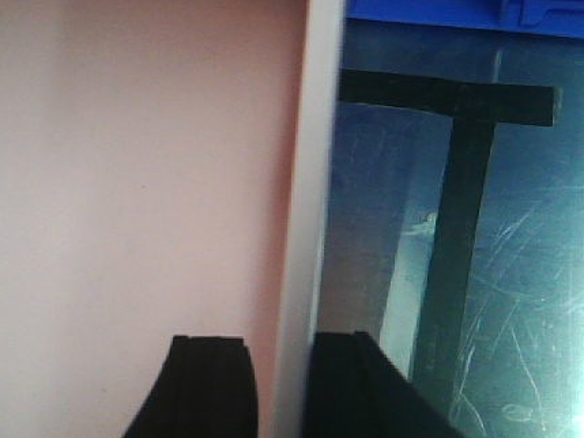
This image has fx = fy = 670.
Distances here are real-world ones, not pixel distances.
How far from the spot at pixel <304, 301> is the spot at pixel <545, 182>? A rough figure will do.
9 in.
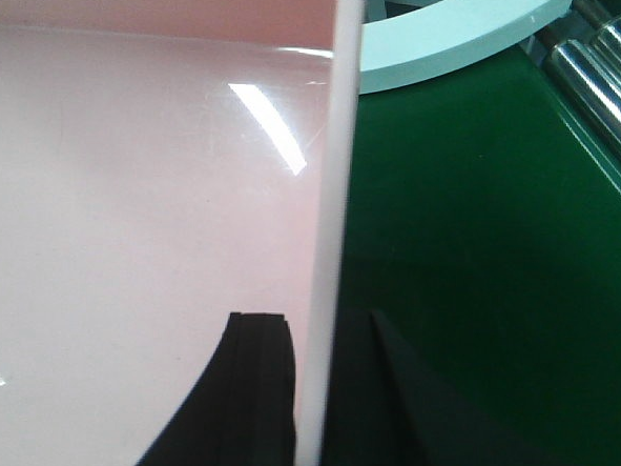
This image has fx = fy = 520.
How far from the spot at pixel <472, 37> is the spot at pixel <79, 234>? A rough figure will do.
11 in.
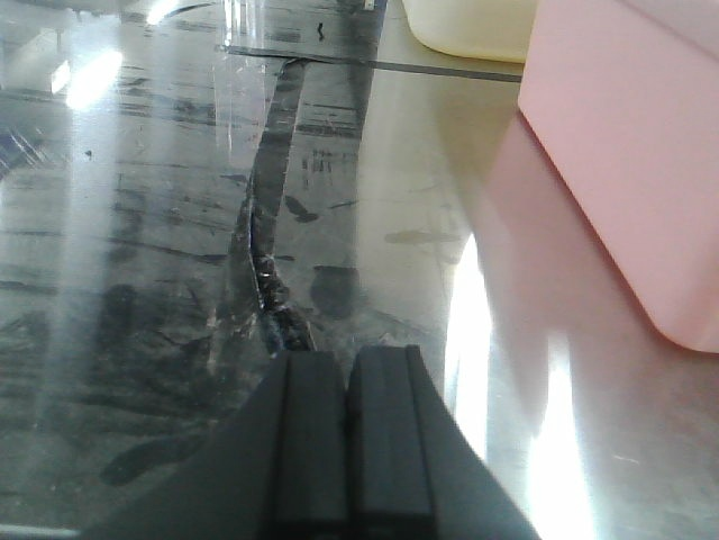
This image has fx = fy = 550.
How far from the spot at pixel <21, 317> is the spot at pixel <28, 105>? A rough figure will do.
7 in.
